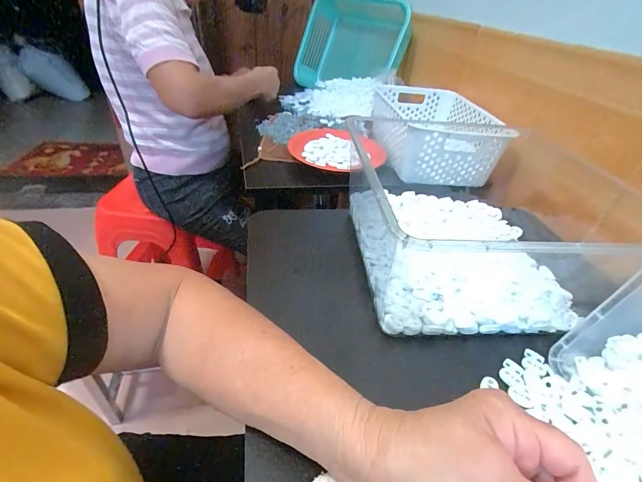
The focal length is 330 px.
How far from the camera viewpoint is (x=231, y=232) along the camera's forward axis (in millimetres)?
920

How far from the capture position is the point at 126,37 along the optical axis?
61.0cm

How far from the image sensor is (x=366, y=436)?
188 mm

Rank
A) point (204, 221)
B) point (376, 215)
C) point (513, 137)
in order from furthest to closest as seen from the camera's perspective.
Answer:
point (204, 221)
point (513, 137)
point (376, 215)

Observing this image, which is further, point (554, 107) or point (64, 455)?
point (554, 107)

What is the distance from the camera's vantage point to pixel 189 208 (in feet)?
2.881

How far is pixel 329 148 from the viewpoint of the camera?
681mm

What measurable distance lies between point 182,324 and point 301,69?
1128mm

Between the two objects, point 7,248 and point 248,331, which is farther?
point 248,331

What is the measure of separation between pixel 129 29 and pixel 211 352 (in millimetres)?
641

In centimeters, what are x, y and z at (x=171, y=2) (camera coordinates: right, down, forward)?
(-27.8, -44.5, 61.1)

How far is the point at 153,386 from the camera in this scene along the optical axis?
103.4cm

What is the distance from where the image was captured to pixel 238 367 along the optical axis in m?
0.244

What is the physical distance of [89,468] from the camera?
20.3 cm

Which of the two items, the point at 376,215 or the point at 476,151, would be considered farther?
the point at 476,151

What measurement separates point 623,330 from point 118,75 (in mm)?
923

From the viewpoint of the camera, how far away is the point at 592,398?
0.965ft

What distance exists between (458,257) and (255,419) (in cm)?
29.5

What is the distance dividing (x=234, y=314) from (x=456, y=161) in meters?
0.489

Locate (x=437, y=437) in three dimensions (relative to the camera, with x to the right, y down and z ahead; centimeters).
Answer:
(6.2, 10.5, 17.4)

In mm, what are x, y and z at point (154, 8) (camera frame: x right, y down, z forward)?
(-294, -410, 577)

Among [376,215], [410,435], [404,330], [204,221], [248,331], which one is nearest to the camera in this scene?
[410,435]

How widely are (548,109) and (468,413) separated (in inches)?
25.30
